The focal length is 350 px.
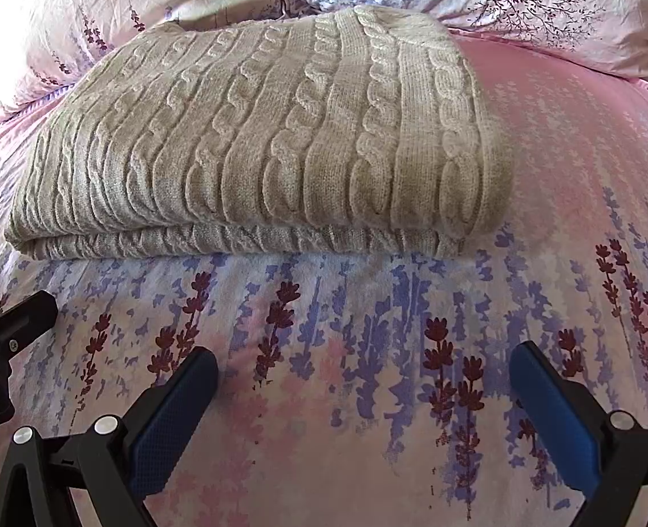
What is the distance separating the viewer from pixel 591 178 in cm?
14.6

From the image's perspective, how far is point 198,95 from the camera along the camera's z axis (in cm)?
12.5

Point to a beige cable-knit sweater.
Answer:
[274, 145]

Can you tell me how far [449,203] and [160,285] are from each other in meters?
0.12

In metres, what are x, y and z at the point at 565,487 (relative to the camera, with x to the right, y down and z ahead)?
(0.076, 0.076, 0.077)

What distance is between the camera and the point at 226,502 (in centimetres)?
9.0

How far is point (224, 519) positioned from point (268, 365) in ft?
0.19

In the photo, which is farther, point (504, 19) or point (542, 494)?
point (504, 19)

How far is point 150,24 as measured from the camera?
0.26 m

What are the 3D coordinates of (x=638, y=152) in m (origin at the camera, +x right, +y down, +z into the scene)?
(0.211, -0.075, 0.157)

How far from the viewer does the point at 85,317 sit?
0.13m

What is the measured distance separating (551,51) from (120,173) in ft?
1.10

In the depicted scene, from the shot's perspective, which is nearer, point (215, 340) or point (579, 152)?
point (215, 340)

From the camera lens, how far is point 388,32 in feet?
0.52

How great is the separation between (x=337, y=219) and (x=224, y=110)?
6.1 centimetres

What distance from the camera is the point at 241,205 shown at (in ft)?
0.37

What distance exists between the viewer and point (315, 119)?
0.375 feet

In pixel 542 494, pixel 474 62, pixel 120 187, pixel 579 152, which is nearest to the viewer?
pixel 542 494
